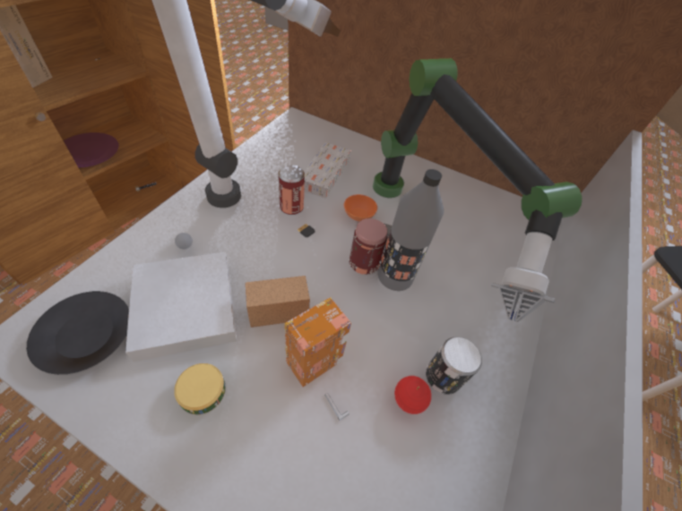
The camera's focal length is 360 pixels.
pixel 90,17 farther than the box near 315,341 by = 0.86 meters
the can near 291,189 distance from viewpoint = 0.91 meters
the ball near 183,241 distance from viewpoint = 0.85 meters
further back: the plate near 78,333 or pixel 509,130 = Pixel 509,130
